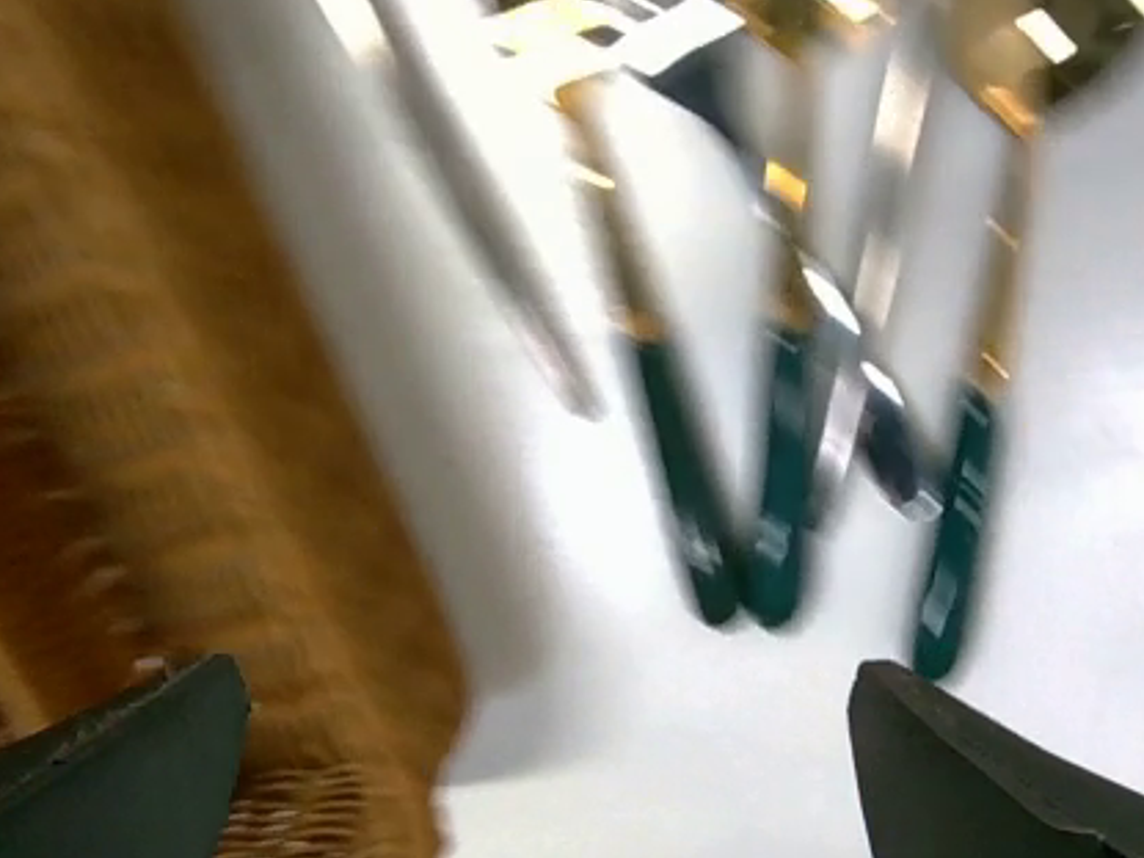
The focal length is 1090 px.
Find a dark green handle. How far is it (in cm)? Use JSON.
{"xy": [698, 500], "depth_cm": 27.4}
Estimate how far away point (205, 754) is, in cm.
13.6
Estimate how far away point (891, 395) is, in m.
0.255
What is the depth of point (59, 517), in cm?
30.7
